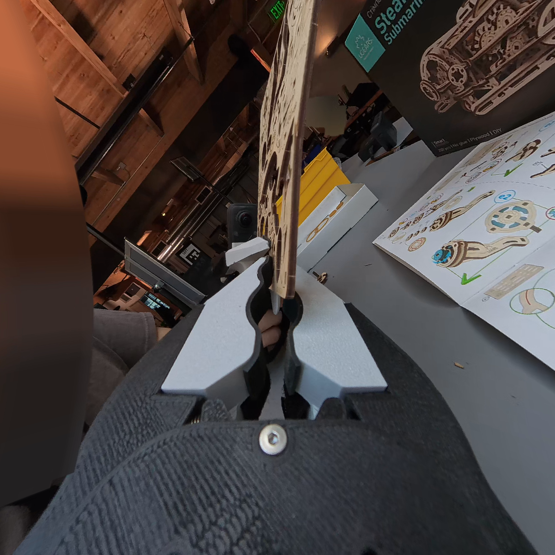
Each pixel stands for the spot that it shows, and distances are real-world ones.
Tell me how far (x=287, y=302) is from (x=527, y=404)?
0.103 m

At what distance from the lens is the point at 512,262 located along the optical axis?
130mm

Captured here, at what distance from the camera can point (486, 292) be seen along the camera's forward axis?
0.425 ft

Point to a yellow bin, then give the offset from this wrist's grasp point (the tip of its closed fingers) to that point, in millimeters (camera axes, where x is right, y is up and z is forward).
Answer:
[321,177], offset (104, 220, 388)

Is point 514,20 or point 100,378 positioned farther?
point 100,378

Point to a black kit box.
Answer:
(480,60)

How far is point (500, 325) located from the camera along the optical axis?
11.1 centimetres

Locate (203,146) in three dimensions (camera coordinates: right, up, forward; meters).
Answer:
(-1.509, 2.674, 4.739)

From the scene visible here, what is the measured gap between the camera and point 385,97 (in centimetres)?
201.6

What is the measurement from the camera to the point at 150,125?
4067 millimetres

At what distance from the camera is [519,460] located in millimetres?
84

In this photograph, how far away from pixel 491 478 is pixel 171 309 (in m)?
4.272

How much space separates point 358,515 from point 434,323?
0.138 meters

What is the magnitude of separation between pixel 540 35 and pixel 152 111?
219.76 inches

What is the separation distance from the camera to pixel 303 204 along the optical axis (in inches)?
21.70

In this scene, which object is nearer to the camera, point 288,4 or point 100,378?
point 288,4

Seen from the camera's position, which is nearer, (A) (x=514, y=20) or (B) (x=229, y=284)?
(B) (x=229, y=284)

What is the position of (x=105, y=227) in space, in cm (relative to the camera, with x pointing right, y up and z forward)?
(-348.8, 102.0, 473.4)

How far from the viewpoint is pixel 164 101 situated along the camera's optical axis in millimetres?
4318

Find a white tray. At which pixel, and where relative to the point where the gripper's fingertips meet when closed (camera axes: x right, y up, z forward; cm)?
(339, 216), offset (9.9, 8.2, 21.1)
